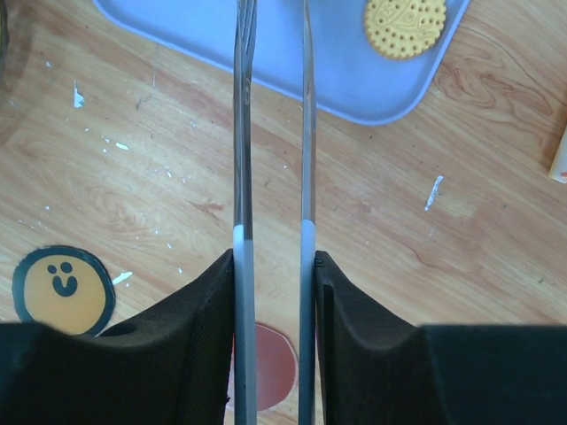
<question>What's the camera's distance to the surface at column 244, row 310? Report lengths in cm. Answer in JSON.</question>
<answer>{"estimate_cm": 12.1}</answer>
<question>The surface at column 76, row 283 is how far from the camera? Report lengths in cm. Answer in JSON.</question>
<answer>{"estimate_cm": 30.4}</answer>
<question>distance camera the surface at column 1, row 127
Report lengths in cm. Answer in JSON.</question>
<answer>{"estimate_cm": 27.3}</answer>
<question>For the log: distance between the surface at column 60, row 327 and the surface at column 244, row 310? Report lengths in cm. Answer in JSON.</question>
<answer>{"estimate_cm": 26.7}</answer>
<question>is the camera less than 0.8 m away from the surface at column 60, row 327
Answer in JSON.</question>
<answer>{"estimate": true}</answer>
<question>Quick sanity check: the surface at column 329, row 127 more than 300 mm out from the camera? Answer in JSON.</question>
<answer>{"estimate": false}</answer>
